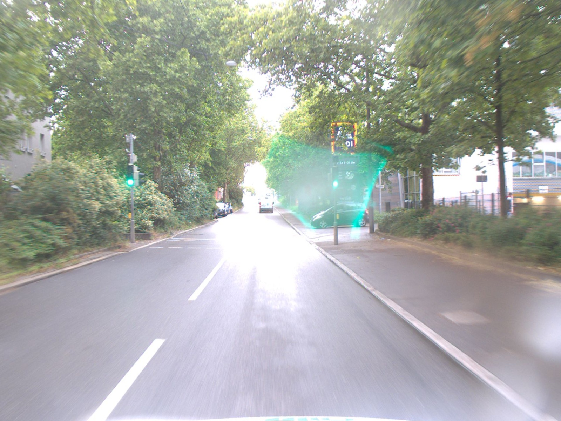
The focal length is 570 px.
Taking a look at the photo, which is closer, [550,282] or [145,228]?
[550,282]

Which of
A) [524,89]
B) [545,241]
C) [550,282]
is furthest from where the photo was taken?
[524,89]

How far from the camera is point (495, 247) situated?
1400 centimetres

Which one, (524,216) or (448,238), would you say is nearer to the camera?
(524,216)

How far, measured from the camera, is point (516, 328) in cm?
706

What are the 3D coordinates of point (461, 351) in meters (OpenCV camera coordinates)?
(1.96, 1.46, 6.17)

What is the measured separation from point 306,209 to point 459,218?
47.5m

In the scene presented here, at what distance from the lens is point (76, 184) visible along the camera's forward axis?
53.5 feet

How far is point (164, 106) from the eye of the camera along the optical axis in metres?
26.7

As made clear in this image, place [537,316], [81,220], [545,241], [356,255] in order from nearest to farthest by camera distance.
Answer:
1. [537,316]
2. [545,241]
3. [81,220]
4. [356,255]

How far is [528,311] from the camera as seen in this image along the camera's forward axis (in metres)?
7.99

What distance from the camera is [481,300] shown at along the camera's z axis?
29.3 ft

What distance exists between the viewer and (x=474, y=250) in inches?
609

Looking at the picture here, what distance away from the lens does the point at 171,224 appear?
29.0 meters

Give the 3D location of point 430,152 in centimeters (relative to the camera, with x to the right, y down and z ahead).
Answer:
(586, -215, 2211)

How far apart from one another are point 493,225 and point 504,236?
90.3 inches

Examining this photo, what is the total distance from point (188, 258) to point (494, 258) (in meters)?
8.48

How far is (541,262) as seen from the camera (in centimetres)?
1193

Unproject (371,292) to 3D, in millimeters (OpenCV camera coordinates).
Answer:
(1680, 1444, 10499)

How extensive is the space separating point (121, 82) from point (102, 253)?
40.3 feet

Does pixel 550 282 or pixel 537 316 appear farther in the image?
pixel 550 282

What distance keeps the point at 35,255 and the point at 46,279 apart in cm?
90

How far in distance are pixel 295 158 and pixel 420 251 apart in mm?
33574
